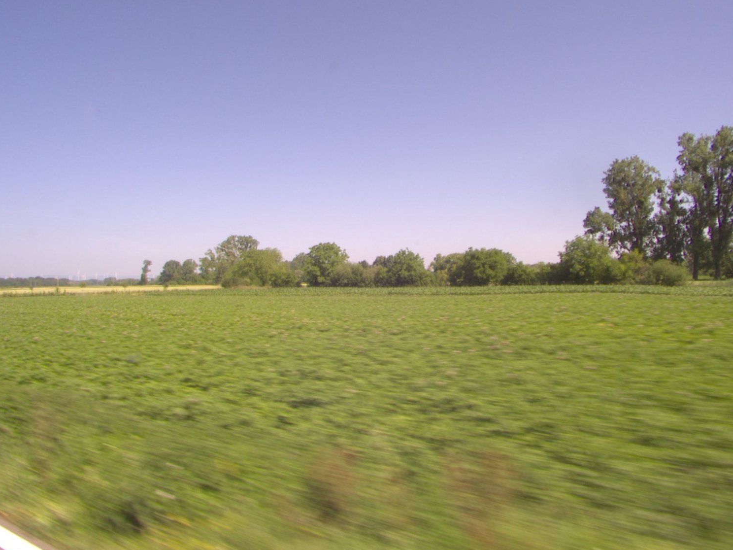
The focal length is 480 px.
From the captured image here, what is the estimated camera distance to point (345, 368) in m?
9.29

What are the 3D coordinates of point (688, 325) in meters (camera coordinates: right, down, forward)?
(11.05, 1.65, 16.30)

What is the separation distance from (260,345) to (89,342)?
5.26 metres

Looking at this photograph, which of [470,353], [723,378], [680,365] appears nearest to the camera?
[723,378]

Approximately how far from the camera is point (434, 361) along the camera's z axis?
10231 millimetres

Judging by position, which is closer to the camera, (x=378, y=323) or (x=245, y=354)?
(x=245, y=354)

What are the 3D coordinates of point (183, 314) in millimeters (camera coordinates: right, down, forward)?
(-11672, 2420, 30973)

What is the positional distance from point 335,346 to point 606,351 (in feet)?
20.8

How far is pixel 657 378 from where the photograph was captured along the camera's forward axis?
7780mm

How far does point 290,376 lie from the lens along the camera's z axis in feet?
29.3

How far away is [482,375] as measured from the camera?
826 centimetres

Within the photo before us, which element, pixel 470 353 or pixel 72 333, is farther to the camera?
pixel 72 333

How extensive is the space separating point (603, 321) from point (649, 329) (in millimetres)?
2848

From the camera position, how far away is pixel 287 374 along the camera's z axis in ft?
28.8

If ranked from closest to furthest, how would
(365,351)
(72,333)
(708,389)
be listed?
1. (708,389)
2. (365,351)
3. (72,333)

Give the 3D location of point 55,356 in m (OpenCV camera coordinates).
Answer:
(-7.16, 1.80, 11.28)

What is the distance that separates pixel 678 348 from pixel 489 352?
4.73 meters

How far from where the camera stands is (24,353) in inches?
465

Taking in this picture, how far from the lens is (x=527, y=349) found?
11092mm

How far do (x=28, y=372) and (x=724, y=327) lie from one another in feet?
58.3

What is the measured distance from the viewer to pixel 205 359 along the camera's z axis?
10.6 meters

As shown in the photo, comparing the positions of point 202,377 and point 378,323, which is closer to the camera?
point 202,377

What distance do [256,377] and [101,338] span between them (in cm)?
949
